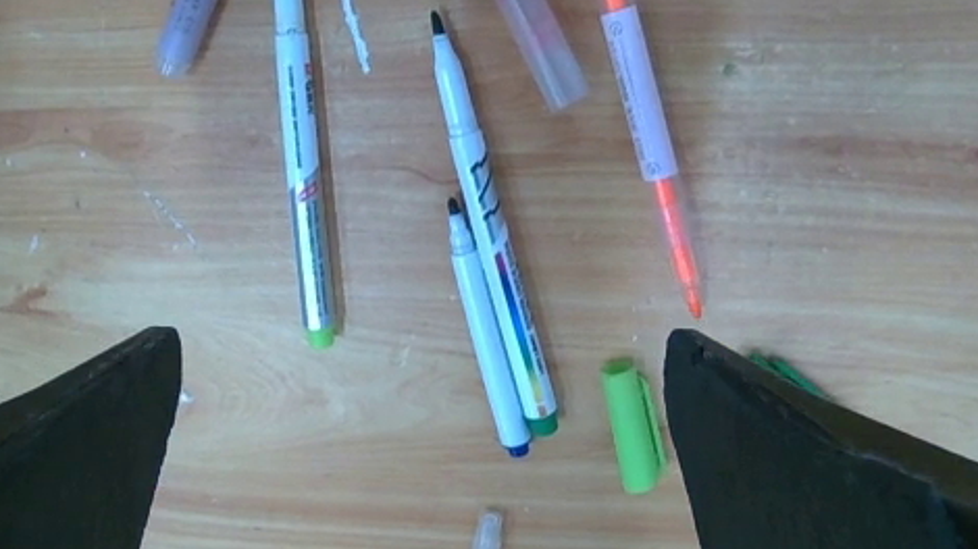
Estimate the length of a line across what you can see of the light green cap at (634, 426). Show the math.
Real size ≈ 4.3 cm
Endpoints: (621, 359), (648, 491)
Size in pixels = √((648 − 621)² + (491 − 359)²) = 135 px
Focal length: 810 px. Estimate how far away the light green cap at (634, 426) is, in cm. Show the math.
Depth = focal length × real size / size in pixels = 810 × 4.3 / 135 = 25.8 cm
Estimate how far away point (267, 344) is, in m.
0.278
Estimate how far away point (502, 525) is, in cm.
28.2
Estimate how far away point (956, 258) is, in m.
0.228
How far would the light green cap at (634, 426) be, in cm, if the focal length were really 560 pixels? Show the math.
Depth = focal length × real size / size in pixels = 560 × 4.3 / 135 = 17.8 cm
